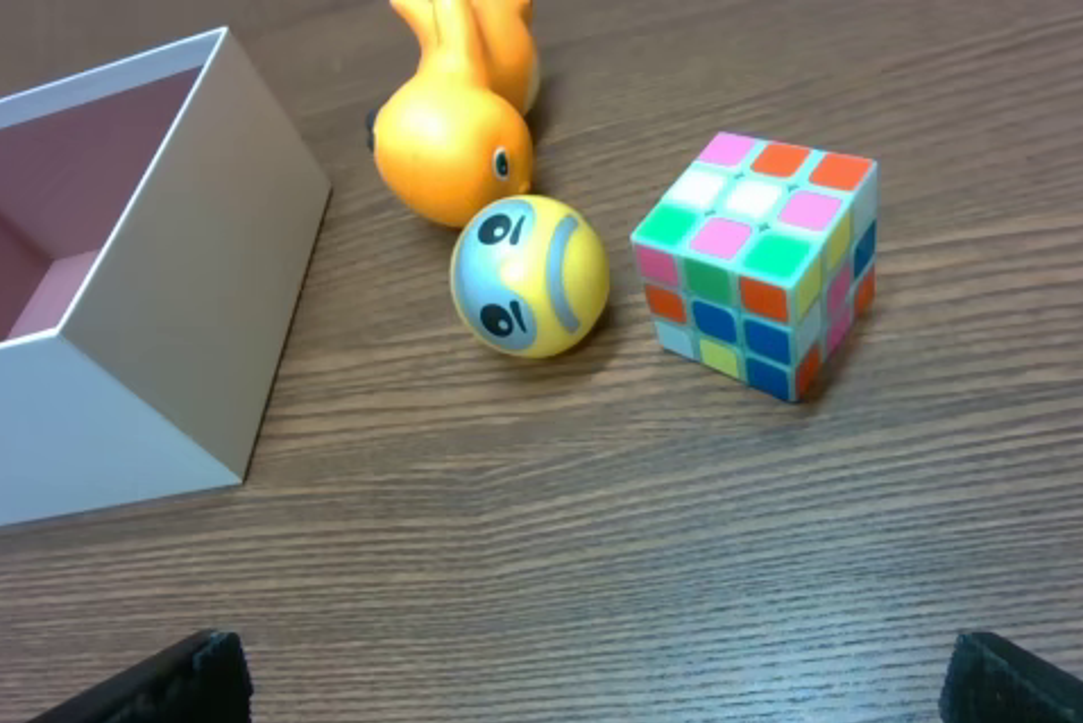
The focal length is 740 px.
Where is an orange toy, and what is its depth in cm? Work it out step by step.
Location: (447, 128)
Edge pixels: (374, 113), (522, 113)
Apparent size = 522 − 374 = 148 px
Actual size ≈ 6.3 cm
Depth = focal length × actual size / apparent size = 740 × 6.3 / 148 = 31.5 cm
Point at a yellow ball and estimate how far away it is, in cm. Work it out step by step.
Location: (529, 261)
Edge pixels: (530, 196), (530, 356)
Apparent size = 356 − 196 = 160 px
Actual size ≈ 5.5 cm
Depth = focal length × actual size / apparent size = 740 × 5.5 / 160 = 25.4 cm
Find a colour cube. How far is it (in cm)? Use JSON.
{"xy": [755, 241], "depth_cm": 21.2}
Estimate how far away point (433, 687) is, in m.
0.217
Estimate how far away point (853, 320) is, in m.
0.250
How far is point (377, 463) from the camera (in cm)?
27.6
